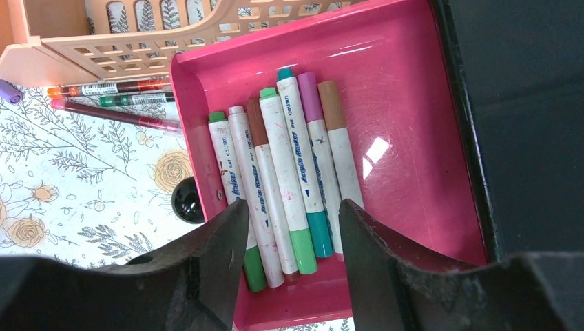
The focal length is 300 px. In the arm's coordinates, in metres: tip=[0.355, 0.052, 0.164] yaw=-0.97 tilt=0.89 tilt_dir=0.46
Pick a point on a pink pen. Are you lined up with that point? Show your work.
Pink pen: pixel (167, 125)
Going straight down, the gripper lands at: (283, 198)
Error right in the image ≈ -0.098 m
Error up in the image ≈ 0.061 m
Image right, in the arm's axes = (cos(yaw), sin(yaw)) = (cos(-0.97), sin(-0.97)) = (0.565, -0.825)
Image up, in the arm's axes = (-sin(yaw), cos(yaw)) = (0.825, 0.565)
Move = error right * image right + error up * image up = -0.098 * (0.565, -0.825) + 0.061 * (0.825, 0.565) = (-0.005, 0.115) m
New position = tip + move = (0.355, 0.052) + (-0.005, 0.115) = (0.350, 0.167) m
Distance to move = sqrt((-0.005)^2 + 0.115^2) = 0.115 m
Lined up (within 0.02 m)? 0.115 >= 0.02, so no
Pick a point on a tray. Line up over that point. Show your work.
Tray: pixel (368, 45)
Going straight down, the gripper lands at: (283, 198)
Error right in the image ≈ 0.051 m
Error up in the image ≈ 0.094 m
Image right, in the arm's axes = (cos(yaw), sin(yaw)) = (cos(-0.97), sin(-0.97)) = (0.565, -0.825)
Image up, in the arm's axes = (-sin(yaw), cos(yaw)) = (0.825, 0.565)
Move = error right * image right + error up * image up = 0.051 * (0.565, -0.825) + 0.094 * (0.825, 0.565) = (0.106, 0.011) m
New position = tip + move = (0.355, 0.052) + (0.106, 0.011) = (0.461, 0.063) m
Distance to move = sqrt(0.106^2 + 0.011^2) = 0.107 m
Lined up to begin with (within 0.02 m)? 0.107 >= 0.02, so no
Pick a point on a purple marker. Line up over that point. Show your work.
Purple marker: pixel (15, 96)
Going straight down, the gripper lands at: (283, 198)
Error right in the image ≈ -0.227 m
Error up in the image ≈ 0.085 m
Image right, in the arm's axes = (cos(yaw), sin(yaw)) = (cos(-0.97), sin(-0.97)) = (0.565, -0.825)
Image up, in the arm's axes = (-sin(yaw), cos(yaw)) = (0.825, 0.565)
Move = error right * image right + error up * image up = -0.227 * (0.565, -0.825) + 0.085 * (0.825, 0.565) = (-0.058, 0.235) m
New position = tip + move = (0.355, 0.052) + (-0.058, 0.235) = (0.297, 0.287) m
Distance to move = sqrt((-0.058)^2 + 0.235^2) = 0.242 m
Lined up to begin with (within 0.02 m)? 0.242 >= 0.02, so no
